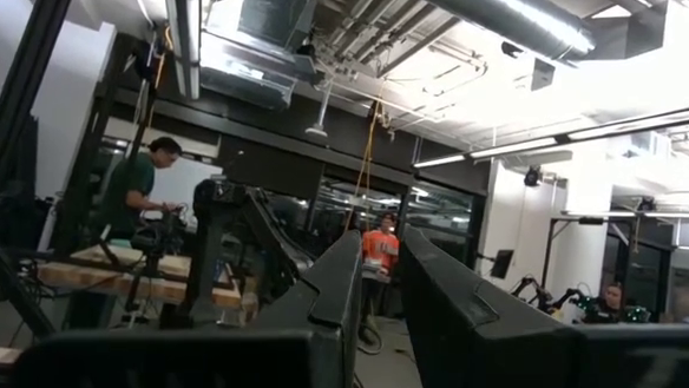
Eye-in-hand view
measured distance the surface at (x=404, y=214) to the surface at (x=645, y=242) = 2.89 m.
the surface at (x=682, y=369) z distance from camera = 0.04 m.
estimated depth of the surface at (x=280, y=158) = 4.73 m.
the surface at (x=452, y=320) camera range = 0.07 m.
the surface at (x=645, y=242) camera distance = 4.50 m.
